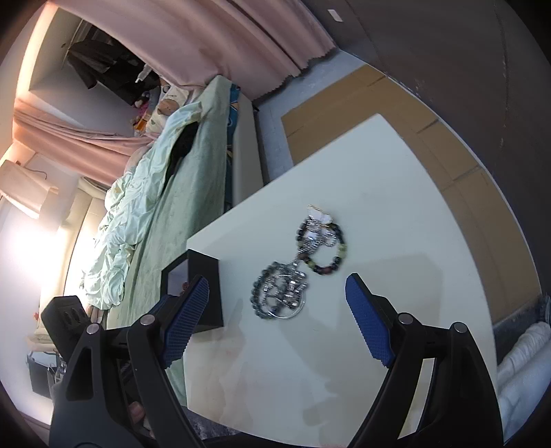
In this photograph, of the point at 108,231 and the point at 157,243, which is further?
the point at 108,231

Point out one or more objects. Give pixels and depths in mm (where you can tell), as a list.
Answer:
- chains (281, 293)
- box (213, 277): 316 mm
- bead bracelet (323, 248)

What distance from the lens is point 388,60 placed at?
0.65 meters

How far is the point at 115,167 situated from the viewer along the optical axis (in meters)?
1.75

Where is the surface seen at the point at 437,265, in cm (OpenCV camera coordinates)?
(13.8, 3.8, 14.0)

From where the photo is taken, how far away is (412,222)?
0.17 m

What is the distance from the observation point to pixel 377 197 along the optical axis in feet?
0.67

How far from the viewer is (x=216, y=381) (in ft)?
0.80

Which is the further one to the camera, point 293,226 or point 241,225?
point 241,225

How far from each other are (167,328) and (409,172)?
236 millimetres

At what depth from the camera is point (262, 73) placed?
1270 mm

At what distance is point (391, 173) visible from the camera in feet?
0.66

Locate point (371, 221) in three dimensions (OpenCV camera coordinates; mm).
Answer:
(97, 0, 200)

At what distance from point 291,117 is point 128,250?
1.16 m

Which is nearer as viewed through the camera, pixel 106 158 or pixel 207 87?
pixel 207 87

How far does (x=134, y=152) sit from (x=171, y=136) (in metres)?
1.25

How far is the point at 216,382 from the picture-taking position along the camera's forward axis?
0.793 feet

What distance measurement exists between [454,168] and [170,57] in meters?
1.68
